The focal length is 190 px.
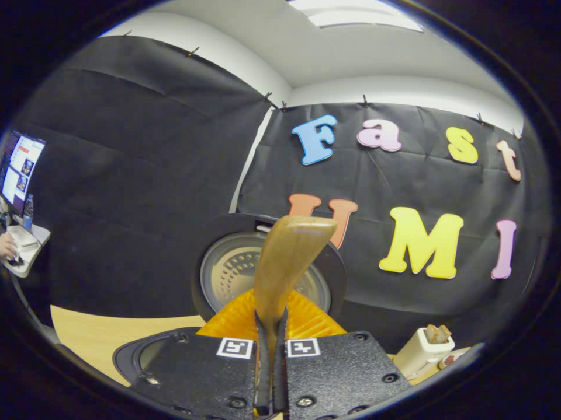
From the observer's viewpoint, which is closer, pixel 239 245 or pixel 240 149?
pixel 239 245

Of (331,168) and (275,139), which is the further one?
(275,139)

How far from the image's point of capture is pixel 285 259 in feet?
0.30

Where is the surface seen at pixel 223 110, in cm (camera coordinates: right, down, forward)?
(-33.9, -70.4, 97.3)

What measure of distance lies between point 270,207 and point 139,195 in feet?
2.09

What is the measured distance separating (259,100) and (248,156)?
1.869 feet

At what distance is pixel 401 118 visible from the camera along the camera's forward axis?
78.8 cm

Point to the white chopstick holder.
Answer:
(425, 347)

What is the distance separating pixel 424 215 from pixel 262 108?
1.25 m

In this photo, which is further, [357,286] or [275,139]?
[275,139]

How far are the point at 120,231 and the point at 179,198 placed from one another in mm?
364

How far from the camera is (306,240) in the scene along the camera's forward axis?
9.1cm

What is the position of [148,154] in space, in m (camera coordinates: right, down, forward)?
(-0.621, -0.309, 0.698)

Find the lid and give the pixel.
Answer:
[236,274]

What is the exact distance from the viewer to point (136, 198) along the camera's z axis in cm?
68.3

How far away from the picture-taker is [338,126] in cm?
92.1

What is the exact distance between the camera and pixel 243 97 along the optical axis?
1.07m

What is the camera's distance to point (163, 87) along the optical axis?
656 mm

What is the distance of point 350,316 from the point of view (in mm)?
598
